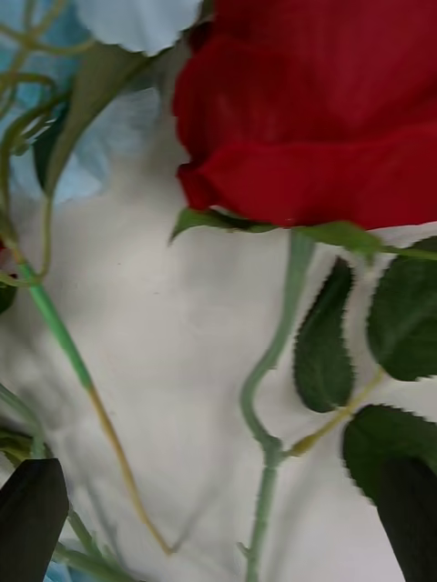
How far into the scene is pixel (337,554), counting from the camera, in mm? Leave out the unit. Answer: 162
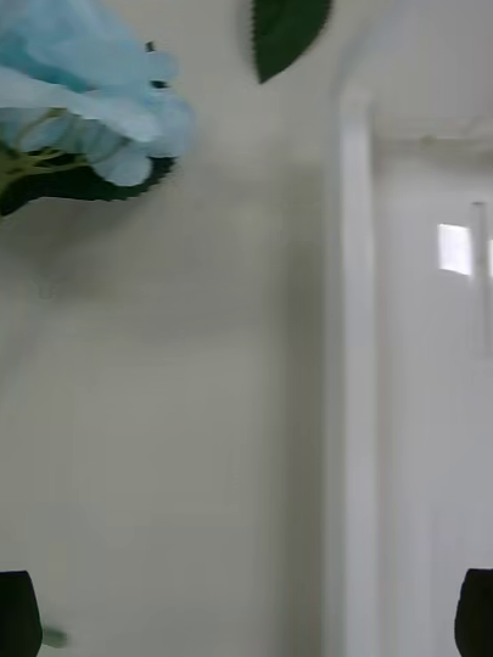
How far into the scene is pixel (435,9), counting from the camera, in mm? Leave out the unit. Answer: 257
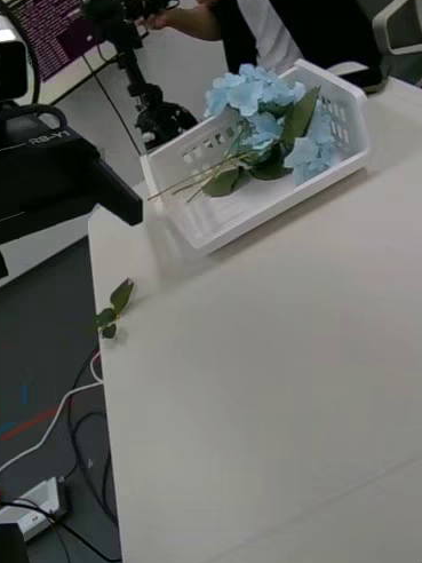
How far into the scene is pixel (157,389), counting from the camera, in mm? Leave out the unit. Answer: 632
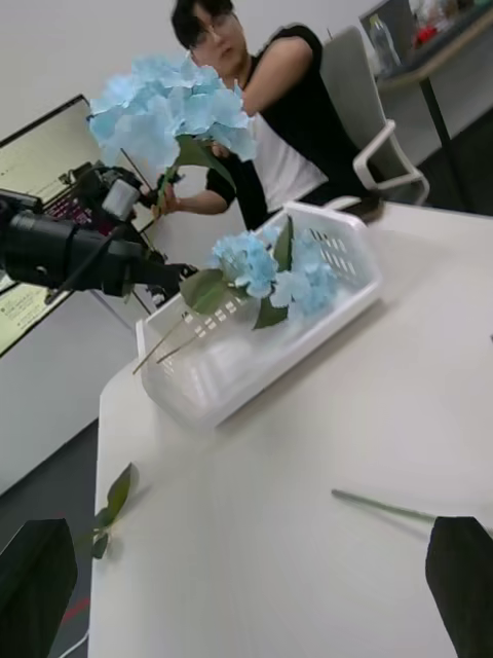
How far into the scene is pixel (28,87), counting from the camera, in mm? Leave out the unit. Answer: 1896
